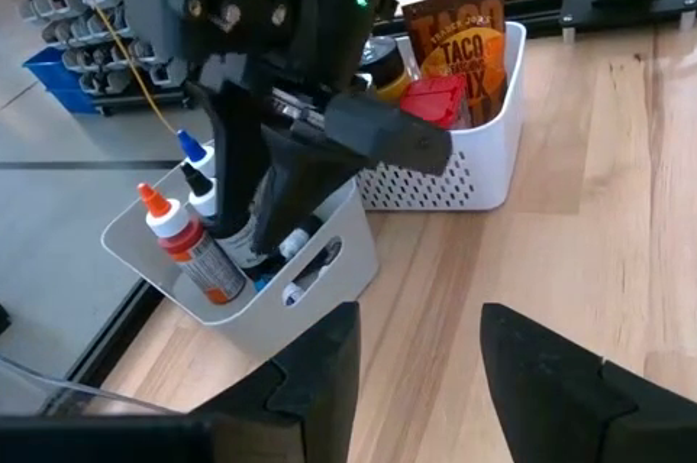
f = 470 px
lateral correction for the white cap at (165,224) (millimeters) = left 164
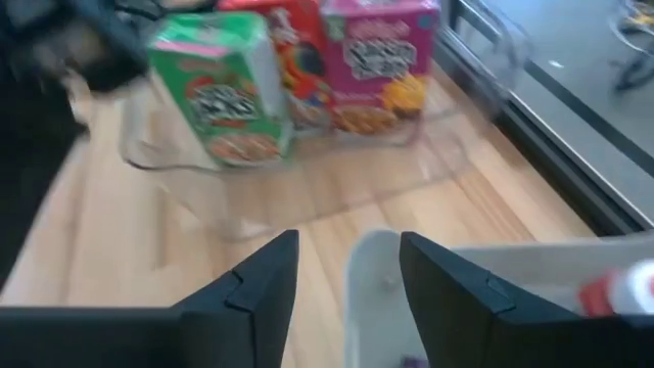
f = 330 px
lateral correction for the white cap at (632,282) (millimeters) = right 103
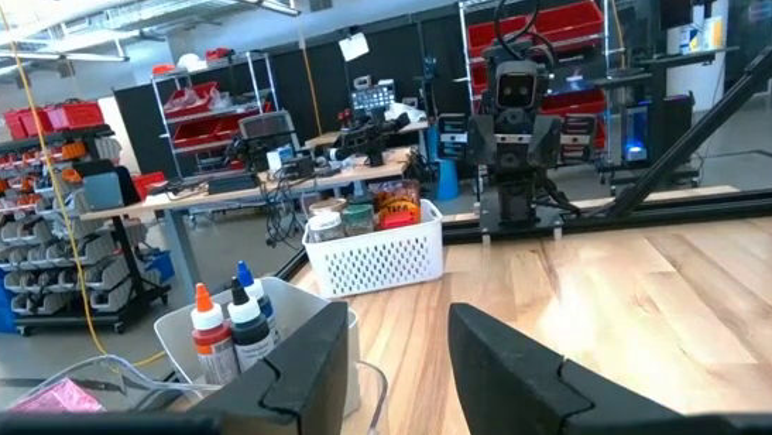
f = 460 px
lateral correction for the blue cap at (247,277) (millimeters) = left 123
